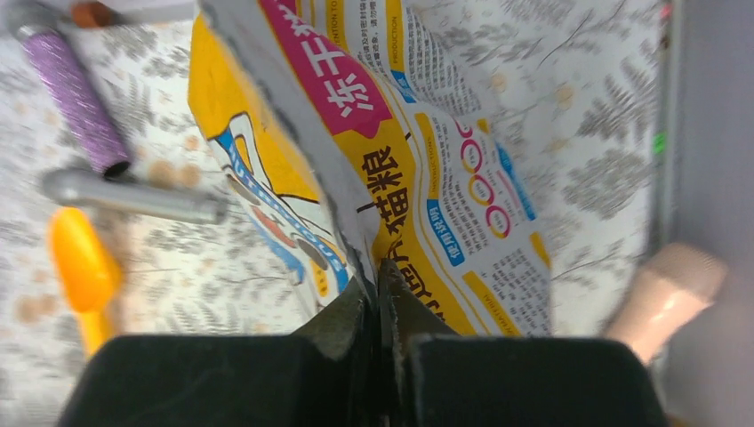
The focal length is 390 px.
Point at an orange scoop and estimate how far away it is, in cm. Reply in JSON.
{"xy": [90, 273], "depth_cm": 42.7}
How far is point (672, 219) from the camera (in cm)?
31.5
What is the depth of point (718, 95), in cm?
28.4
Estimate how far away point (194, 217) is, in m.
0.410
